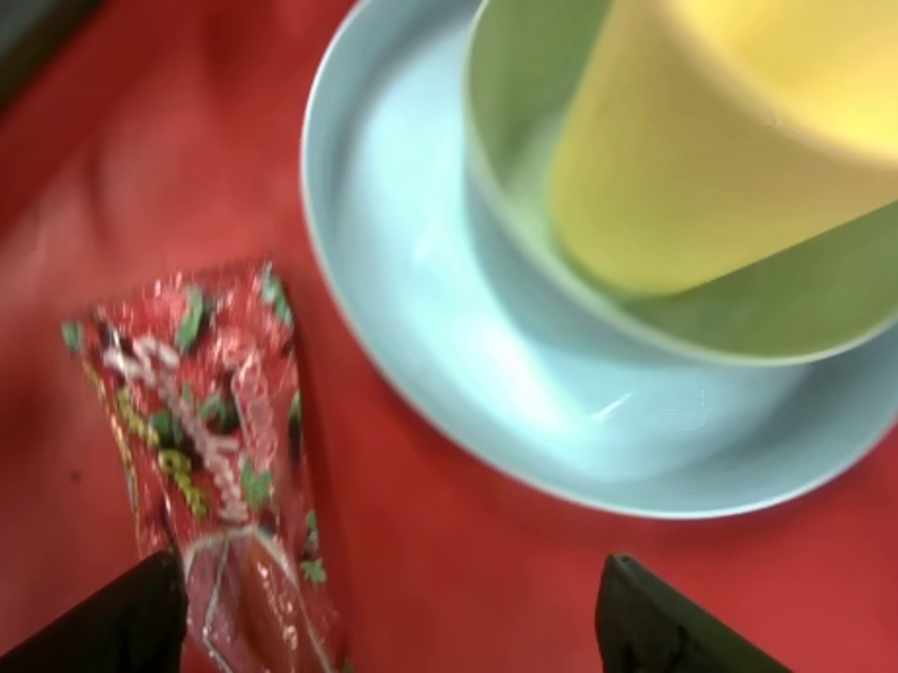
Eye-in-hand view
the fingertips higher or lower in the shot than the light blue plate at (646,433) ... lower
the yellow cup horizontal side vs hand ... right
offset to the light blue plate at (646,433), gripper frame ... 6.9 cm to the right, 2.1 cm down, 7.6 cm forward
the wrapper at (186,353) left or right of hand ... left
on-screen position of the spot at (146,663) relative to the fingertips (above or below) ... below
